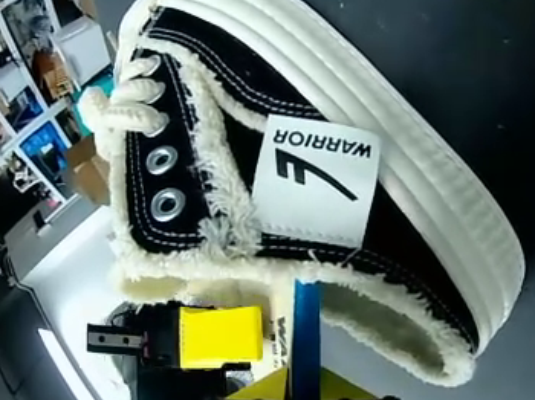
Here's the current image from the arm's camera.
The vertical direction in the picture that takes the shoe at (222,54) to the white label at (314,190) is down.
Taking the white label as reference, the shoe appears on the left side in the photo.
